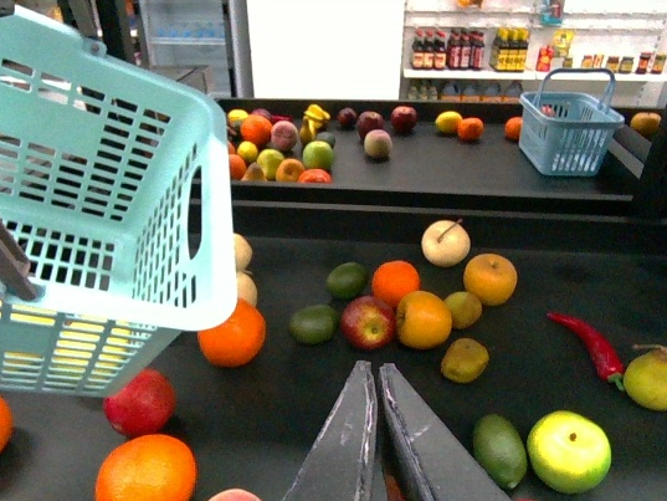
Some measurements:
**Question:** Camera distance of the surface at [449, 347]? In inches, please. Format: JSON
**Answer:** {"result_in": 29}

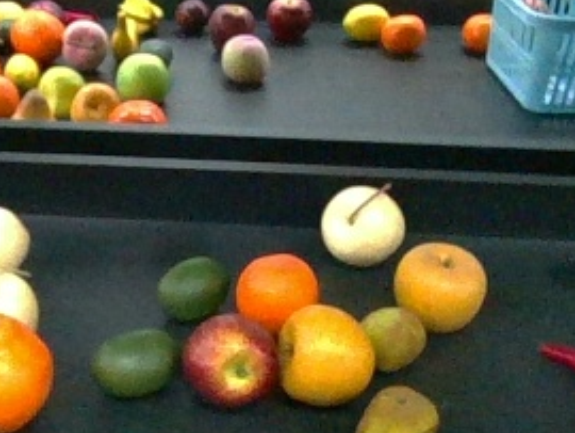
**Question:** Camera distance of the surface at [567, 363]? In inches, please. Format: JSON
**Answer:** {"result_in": 32}

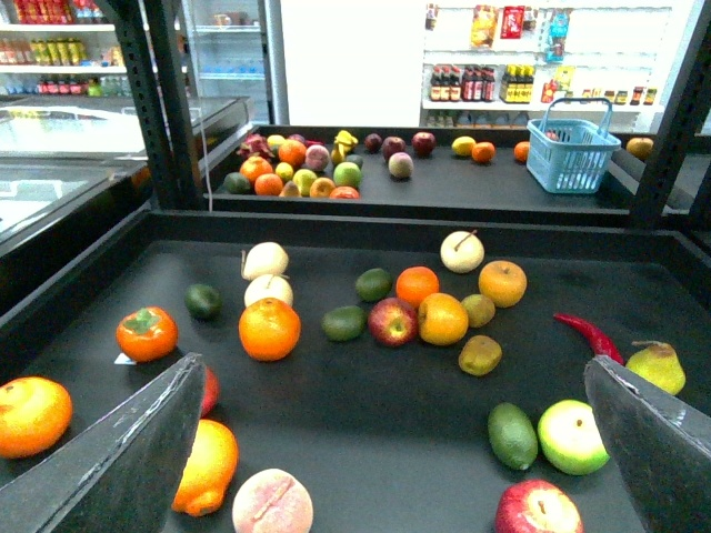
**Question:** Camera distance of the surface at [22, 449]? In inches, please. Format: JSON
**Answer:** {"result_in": 21}

